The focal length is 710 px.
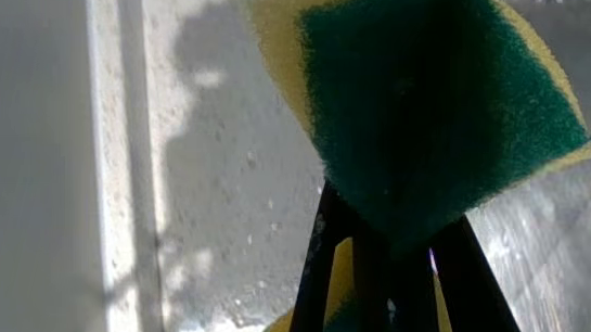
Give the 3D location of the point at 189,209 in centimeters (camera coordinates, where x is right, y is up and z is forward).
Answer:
(-6.0, -2.5, 39.5)

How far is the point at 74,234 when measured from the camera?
0.313 meters

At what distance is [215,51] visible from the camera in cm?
40.1

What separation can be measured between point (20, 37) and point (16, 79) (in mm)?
18

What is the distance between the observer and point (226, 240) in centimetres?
39.2

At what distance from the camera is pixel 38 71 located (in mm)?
291

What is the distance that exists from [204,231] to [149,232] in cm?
3.0

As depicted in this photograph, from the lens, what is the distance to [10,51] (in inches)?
10.44

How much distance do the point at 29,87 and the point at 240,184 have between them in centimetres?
14.2

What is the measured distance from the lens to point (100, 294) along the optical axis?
337mm

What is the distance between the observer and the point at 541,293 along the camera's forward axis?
59.3 cm

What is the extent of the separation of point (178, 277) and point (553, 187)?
0.358 metres

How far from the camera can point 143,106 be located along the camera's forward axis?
389mm

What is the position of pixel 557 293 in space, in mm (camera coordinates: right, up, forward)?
(223, -109, 592)

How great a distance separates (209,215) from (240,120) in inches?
2.16

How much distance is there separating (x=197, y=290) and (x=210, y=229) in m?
0.034

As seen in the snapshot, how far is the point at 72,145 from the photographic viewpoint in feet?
1.051

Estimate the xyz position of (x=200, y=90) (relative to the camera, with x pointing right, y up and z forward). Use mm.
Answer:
(-54, 41, 400)
